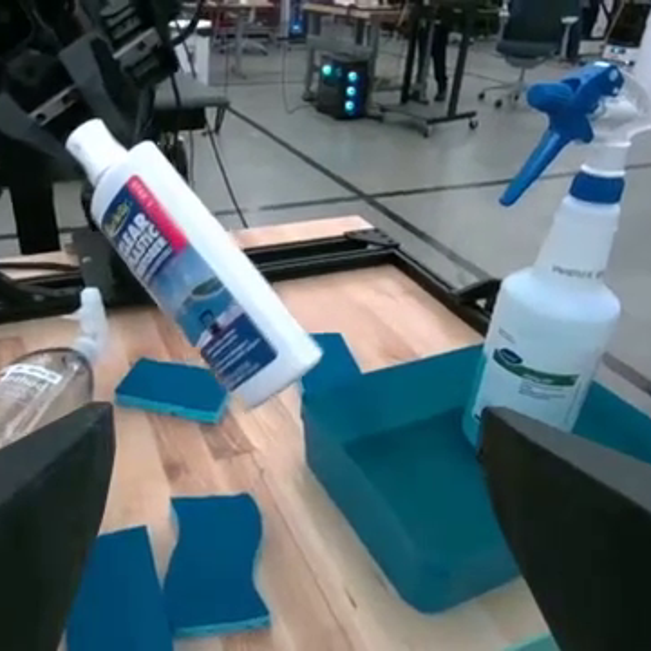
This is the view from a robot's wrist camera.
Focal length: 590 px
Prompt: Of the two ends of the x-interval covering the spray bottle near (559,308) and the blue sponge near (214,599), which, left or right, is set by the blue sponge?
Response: left

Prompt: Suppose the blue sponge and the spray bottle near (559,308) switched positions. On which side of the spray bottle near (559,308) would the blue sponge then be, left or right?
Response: right

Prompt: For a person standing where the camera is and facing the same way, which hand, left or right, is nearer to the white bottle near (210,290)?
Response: left

